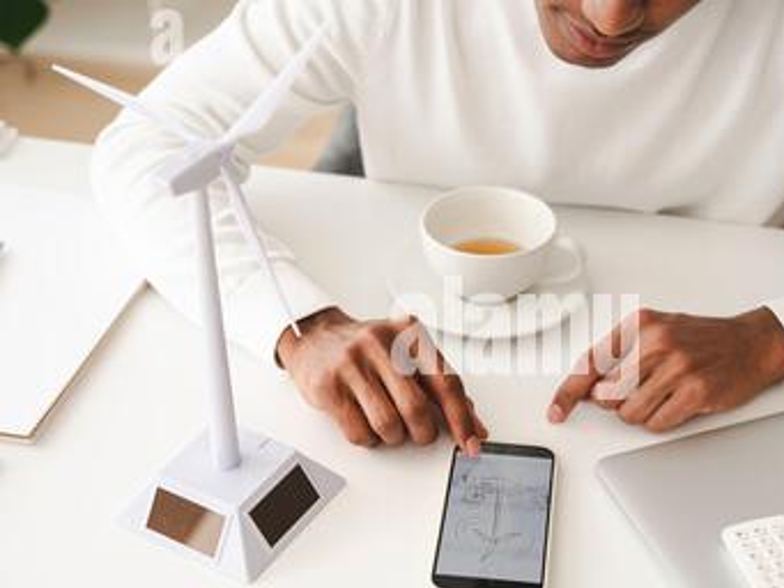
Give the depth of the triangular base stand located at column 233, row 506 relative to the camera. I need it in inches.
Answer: I'd say 41.4 inches.
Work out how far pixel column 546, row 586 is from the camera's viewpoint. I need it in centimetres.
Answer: Its depth is about 104.6 centimetres.
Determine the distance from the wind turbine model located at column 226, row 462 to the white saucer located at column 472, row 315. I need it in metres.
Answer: Somewhere around 0.261 metres.
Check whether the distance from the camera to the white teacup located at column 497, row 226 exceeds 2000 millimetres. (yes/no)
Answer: No.
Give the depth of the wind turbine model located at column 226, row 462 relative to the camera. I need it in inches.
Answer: Somewhere near 42.4 inches.
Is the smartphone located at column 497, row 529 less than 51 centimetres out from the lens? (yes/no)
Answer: No.
